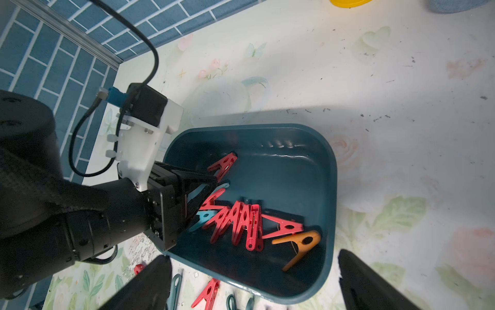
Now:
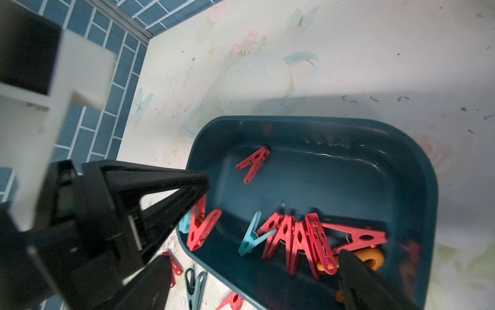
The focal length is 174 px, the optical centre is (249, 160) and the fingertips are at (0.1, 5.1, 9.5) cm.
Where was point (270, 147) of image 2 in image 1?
[236, 153]
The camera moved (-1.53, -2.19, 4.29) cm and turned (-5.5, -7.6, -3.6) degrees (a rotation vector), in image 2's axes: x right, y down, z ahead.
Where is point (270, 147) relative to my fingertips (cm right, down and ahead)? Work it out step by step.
In image 1: (236, 153)
Lens distortion: small
With the camera's turn undone = (236, 153) rotated by (5.5, 7.6, 3.6) degrees = (260, 136)
Disparity in y = 136 - 147 = -11 px
Pixels from centre = 136 - 160 = -24 px
Depth = (focal length · move down - pixels from centre · move ahead) / disparity = (174 · (-2.19) - (-24) · 4.29) / (-11) = (-381.06 - (-102.96)) / (-11) = -278.1 / (-11) = 25.3 cm
Right of the camera = (x - centre x) · depth / focal length = (270 - 249) · 25.3 / 174 = 3.1 cm
Down from the camera = (y - centre y) · depth / focal length = (147 - 160) · 25.3 / 174 = -1.9 cm
From the fingertips = (right, down, depth) - fingertips = (3.1, -1.9, 25.3) - (0.1, 5.1, 9.5) = (3.0, -7.0, 15.8) cm
Between the fingers? no
